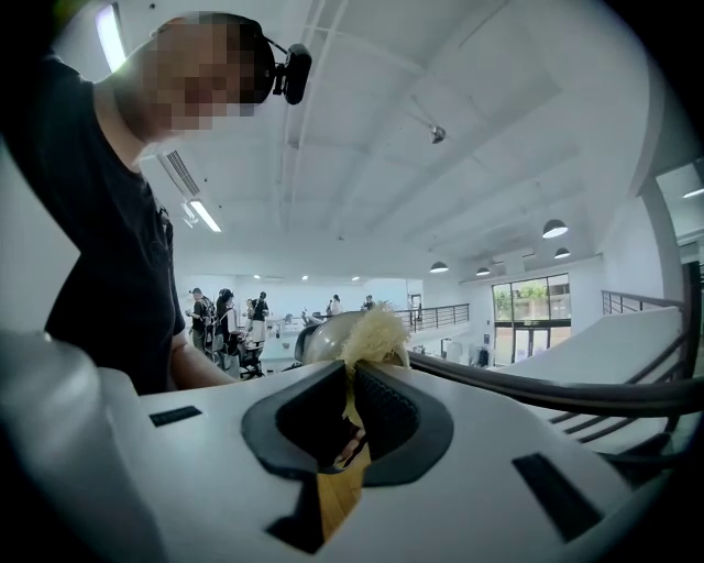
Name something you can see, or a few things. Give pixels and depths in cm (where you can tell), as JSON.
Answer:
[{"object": "scrubber", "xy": [378, 331], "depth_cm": 11.3}, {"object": "bowl", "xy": [321, 337]}]

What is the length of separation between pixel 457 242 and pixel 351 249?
12.152ft

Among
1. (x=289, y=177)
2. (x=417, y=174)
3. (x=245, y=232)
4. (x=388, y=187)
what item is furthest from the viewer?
(x=245, y=232)

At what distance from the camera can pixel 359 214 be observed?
166.28 inches

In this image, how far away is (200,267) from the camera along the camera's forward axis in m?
3.786

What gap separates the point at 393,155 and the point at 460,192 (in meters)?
1.937

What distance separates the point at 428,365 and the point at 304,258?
4547 millimetres

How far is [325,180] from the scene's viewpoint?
2.995m

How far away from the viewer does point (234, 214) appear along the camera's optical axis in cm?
336.9

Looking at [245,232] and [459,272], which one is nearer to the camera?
[245,232]

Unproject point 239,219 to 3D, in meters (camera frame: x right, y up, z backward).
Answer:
(-2.768, 1.527, -3.588)

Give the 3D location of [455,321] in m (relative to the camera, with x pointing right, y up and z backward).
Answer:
(4.262, -1.670, -5.859)

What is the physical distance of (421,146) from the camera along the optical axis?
7.190 ft

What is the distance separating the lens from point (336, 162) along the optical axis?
2.561 m

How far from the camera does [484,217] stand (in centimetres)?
374.4

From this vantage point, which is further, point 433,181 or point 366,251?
point 366,251

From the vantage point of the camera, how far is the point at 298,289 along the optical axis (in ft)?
16.457

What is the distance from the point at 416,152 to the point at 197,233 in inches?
225.27
